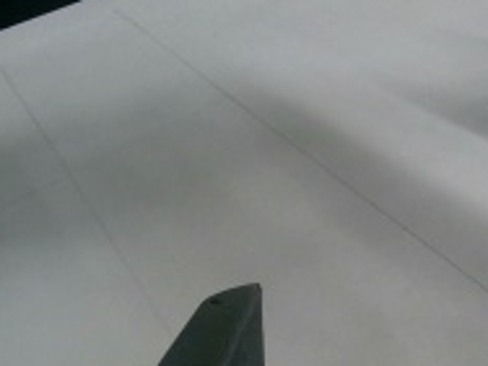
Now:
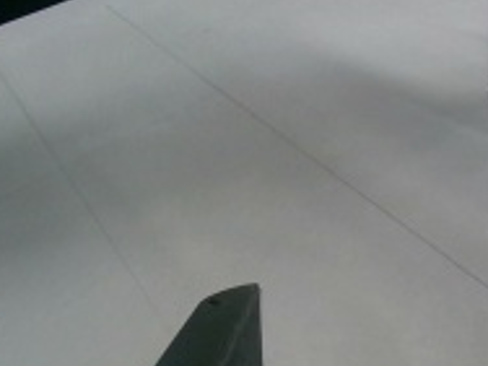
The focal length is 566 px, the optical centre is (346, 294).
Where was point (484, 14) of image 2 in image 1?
out of view
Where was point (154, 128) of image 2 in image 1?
[161, 133]
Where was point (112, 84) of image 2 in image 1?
[120, 88]
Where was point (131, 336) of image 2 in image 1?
[135, 347]
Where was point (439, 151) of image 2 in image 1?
[452, 161]
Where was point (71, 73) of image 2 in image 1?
[78, 77]
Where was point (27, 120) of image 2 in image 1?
[33, 124]
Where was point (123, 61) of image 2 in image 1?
[131, 64]
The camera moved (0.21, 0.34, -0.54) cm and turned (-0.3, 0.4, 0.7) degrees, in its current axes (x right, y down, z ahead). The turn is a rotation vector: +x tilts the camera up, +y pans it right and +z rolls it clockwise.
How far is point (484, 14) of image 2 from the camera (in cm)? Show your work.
In image 1: out of view, so can't triangulate
Estimated depth ≈ 31.8 cm
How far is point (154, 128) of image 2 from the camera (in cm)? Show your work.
In image 1: (161, 133)
Lens distortion: small
With the camera's turn undone = (161, 133) rotated by (0.3, -0.4, -0.7) degrees = (154, 132)
Disparity in y = 132 − 128 = 4 px, too small to triangulate
Estimated depth ≈ 29.5 cm
